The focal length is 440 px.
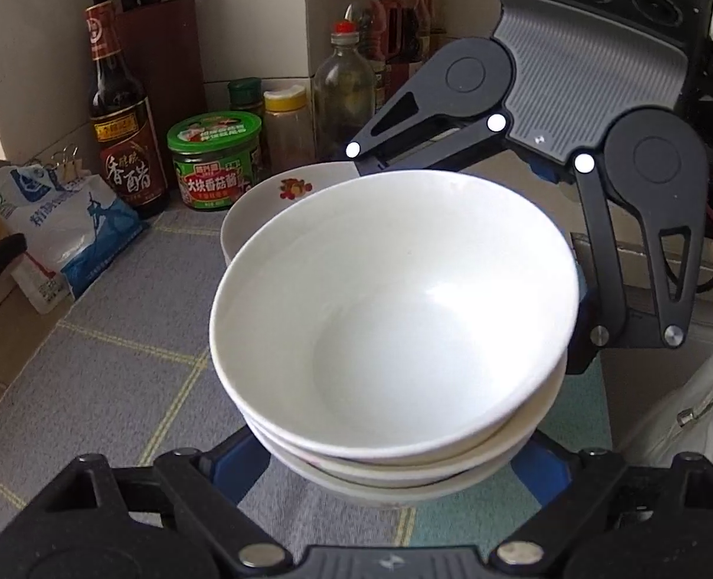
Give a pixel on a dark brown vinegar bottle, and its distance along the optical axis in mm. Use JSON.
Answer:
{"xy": [122, 126], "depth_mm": 378}

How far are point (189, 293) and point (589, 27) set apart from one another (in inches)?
12.87

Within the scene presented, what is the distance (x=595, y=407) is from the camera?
24.2 centimetres

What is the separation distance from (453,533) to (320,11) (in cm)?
53.3

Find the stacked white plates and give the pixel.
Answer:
[290,191]

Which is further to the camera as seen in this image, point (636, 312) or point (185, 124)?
point (185, 124)

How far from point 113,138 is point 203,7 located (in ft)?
0.703

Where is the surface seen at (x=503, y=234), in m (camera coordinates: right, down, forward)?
(0.048, -0.019, 0.138)

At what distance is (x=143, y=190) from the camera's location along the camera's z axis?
0.429 m

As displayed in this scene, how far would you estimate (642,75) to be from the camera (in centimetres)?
12.0

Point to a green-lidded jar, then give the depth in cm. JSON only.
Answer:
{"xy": [216, 162], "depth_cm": 41.2}

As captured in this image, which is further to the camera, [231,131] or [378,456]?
[231,131]

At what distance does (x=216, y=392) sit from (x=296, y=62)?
0.393 meters

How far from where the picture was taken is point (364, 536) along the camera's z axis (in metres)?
0.194

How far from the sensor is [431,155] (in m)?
0.172

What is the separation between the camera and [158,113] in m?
0.434

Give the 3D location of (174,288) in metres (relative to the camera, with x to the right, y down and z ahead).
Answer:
(-0.154, -0.002, 0.350)

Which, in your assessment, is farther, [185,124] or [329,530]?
[185,124]

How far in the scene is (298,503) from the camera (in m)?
0.209

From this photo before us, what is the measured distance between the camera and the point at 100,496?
2.73 inches
